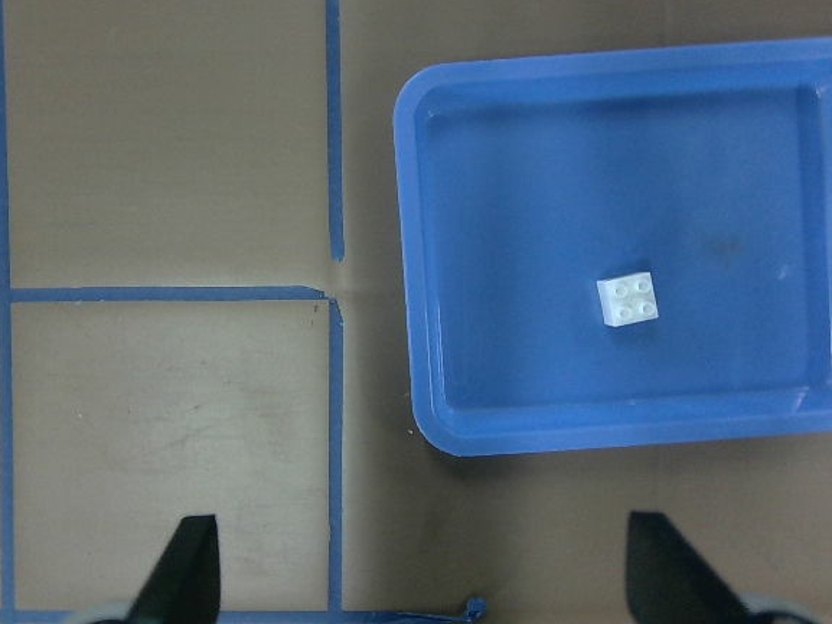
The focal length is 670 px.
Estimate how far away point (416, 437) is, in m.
0.49
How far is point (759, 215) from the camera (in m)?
0.48
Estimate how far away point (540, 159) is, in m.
0.48
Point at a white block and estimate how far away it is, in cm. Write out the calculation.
Position in the image: (627, 296)
Edges: (602, 304), (653, 294)
Span in the image = √((653 − 602)² + (304 − 294)²) = 52 px
True span ≈ 3.5 cm
Distance = focal length × true span / span in the image = 670 × 3.5 / 52 = 45.1 cm
